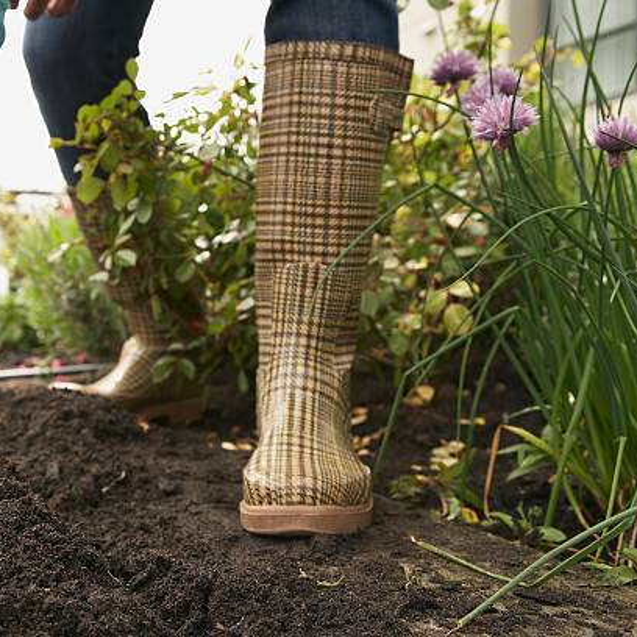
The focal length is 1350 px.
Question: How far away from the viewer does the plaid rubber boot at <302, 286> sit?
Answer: 108.0 cm

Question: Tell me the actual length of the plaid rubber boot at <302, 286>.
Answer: 39.0 cm

